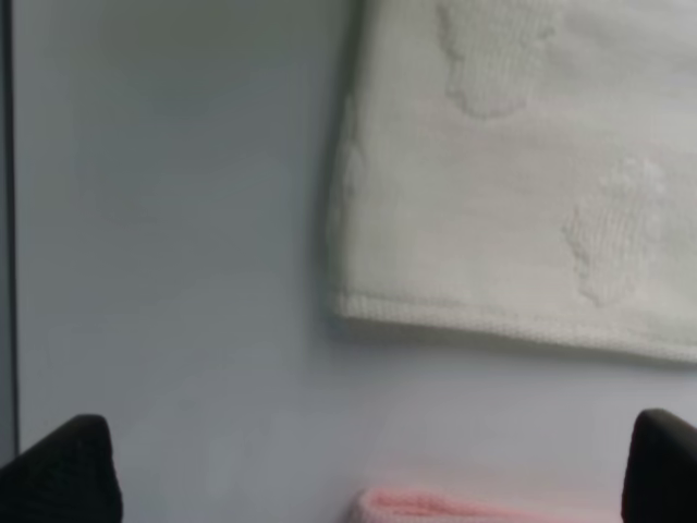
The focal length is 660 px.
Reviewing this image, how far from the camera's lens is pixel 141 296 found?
180 millimetres

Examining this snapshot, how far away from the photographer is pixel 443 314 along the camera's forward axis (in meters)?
0.169

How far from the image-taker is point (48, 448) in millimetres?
94

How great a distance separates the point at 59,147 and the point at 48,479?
4.25 inches

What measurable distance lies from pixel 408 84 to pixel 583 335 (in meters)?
0.083

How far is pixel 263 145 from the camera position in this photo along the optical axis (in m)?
0.172

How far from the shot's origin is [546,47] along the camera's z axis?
0.540ft

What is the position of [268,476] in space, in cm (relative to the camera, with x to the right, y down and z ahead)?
(-2.4, 6.1, 19.1)

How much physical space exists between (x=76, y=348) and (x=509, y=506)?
0.427 ft

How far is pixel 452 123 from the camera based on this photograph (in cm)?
16.4

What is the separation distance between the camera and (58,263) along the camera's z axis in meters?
0.178

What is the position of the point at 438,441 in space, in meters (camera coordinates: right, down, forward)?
(0.025, 0.051, 0.190)

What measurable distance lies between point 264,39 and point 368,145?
0.039 metres

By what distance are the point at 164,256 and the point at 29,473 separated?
9.6 cm

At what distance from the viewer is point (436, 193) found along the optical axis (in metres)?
0.166

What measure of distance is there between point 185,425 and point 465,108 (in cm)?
11.5

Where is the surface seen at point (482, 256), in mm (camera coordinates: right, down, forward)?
(34, -2, 172)

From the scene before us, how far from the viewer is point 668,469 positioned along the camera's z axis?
95 millimetres
